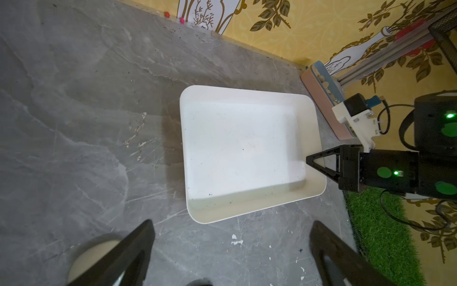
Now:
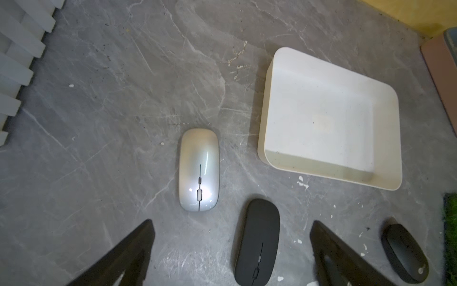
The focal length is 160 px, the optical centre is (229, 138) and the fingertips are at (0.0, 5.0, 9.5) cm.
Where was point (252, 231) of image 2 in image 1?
out of view
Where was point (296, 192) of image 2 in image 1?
[232, 254]
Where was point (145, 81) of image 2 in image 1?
out of view
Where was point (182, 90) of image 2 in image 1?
[62, 203]
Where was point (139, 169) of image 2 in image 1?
out of view
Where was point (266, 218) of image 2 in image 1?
out of view
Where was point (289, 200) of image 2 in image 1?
[227, 267]
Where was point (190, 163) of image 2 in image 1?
out of view
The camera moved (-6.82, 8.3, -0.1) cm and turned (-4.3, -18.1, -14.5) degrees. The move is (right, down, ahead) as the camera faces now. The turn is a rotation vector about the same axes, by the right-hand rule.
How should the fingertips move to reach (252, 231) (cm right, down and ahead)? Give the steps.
Same point in image 1: out of view, so can't triangulate
Depth by eye: about 23.8 cm
Right of the camera: about 3.5 cm
Down from the camera: about 13.0 cm
Offset = (right, down, depth) - fingertips = (3.5, 13.0, 23.8) - (0.0, 5.0, 9.5) = (3.5, 8.0, 14.3) cm
Is that point where the fingertips would close? no
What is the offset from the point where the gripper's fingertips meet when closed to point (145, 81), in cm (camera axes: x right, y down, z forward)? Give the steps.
Same point in image 1: out of view, so can't triangulate
Depth by eye: about 24.0 cm
Right of the camera: about -12.7 cm
Down from the camera: about -8.0 cm
Offset = (right, down, depth) - fingertips = (-12.7, -8.0, 24.0) - (0.0, 5.0, 9.5) = (-12.7, -13.0, 14.5) cm
Is that point where the fingertips would close? no
